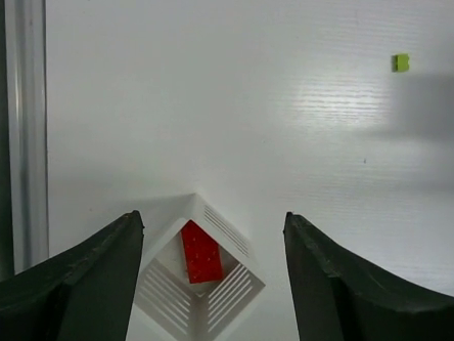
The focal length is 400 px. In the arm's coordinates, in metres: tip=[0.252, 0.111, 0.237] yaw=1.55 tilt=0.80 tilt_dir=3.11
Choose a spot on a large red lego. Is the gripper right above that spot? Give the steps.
Large red lego: pixel (201, 258)
Where the gripper would land: (218, 175)
Gap right in the picture: about -0.015 m
Gap up in the picture: about -0.074 m
Picture right, in the arm's axes = (cos(yaw), sin(yaw)) = (cos(1.55), sin(1.55)) = (0.021, 1.000)
Picture up, in the arm's axes = (-sin(yaw), cos(yaw)) = (-1.000, 0.021)
Move = gap right * picture right + gap up * picture up = -0.015 * (0.021, 1.000) + (-0.074) * (-1.000, 0.021) = (0.074, -0.017) m
Target = tip + move = (0.252, 0.111) + (0.074, -0.017) = (0.326, 0.094) m
Length of the move = sqrt(0.074^2 + (-0.017)^2) = 0.076 m
Lined up (within 0.02 m)? 0.076 >= 0.02, so no
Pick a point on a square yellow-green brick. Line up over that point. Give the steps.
Square yellow-green brick: pixel (402, 59)
Where the gripper would land: (218, 175)
Gap right in the picture: about 0.173 m
Gap up in the picture: about 0.108 m
Picture right, in the arm's axes = (cos(yaw), sin(yaw)) = (cos(1.55), sin(1.55)) = (0.021, 1.000)
Picture up, in the arm's axes = (-sin(yaw), cos(yaw)) = (-1.000, 0.021)
Move = gap right * picture right + gap up * picture up = 0.173 * (0.021, 1.000) + 0.108 * (-1.000, 0.021) = (-0.104, 0.175) m
Target = tip + move = (0.252, 0.111) + (-0.104, 0.175) = (0.148, 0.286) m
Length of the move = sqrt((-0.104)^2 + 0.175^2) = 0.204 m
Already lined up (within 0.02 m)? 0.204 >= 0.02, so no
